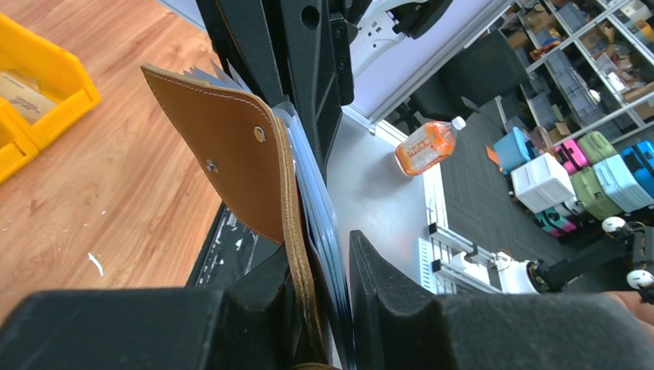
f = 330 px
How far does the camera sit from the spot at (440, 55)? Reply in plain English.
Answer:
Roughly 79.4 cm.
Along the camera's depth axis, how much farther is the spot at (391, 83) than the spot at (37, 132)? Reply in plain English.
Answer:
by 47.6 cm
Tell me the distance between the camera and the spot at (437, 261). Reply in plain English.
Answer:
The camera is 80.7 cm from the spot at (437, 261).
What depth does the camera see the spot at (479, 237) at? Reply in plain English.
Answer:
About 281.6 cm.
